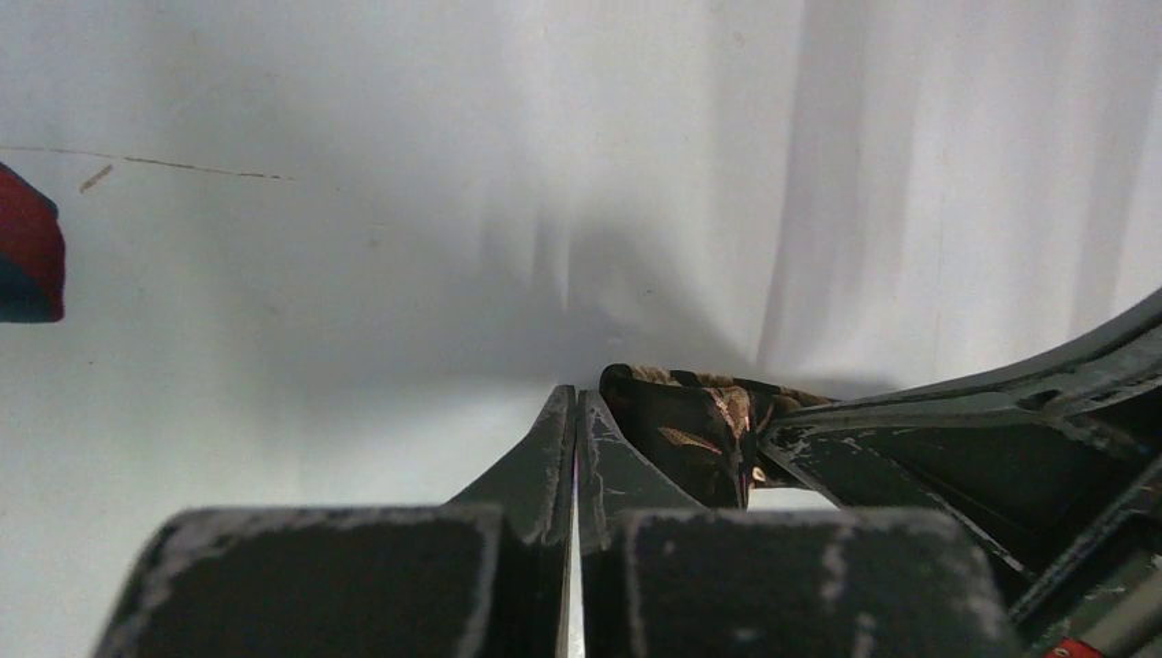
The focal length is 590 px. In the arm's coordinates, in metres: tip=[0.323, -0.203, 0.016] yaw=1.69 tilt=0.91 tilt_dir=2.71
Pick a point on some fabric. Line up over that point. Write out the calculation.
Fabric: pixel (691, 417)
Where the gripper would land: (555, 391)
Offset right in the picture ≈ 0.036 m
Offset up in the picture ≈ -0.010 m
Picture right, in the arm's axes = (cos(yaw), sin(yaw)) = (cos(1.69), sin(1.69)) = (-0.119, 0.993)
Picture up, in the arm's axes = (-sin(yaw), cos(yaw)) = (-0.993, -0.119)
Move = offset right · picture right + offset up · picture up = 0.036 · (-0.119, 0.993) + (-0.010) · (-0.993, -0.119) = (0.006, 0.037) m
Target = tip + move = (0.323, -0.203) + (0.006, 0.037) = (0.329, -0.166) m
Distance to move = √(0.006² + 0.037²) = 0.037 m
Lined up already (within 0.02 m)? 0.037 ≥ 0.02, so no
